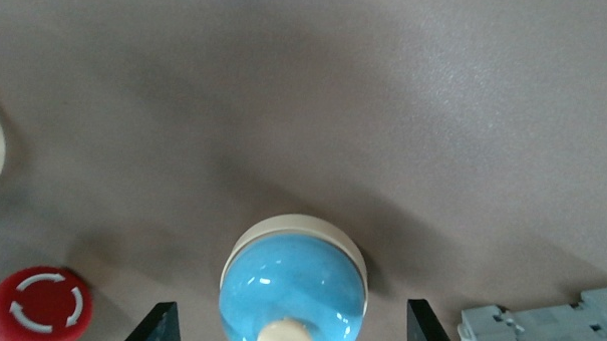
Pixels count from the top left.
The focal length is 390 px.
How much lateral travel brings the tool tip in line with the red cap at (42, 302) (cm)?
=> Something like 10.5 centimetres left.
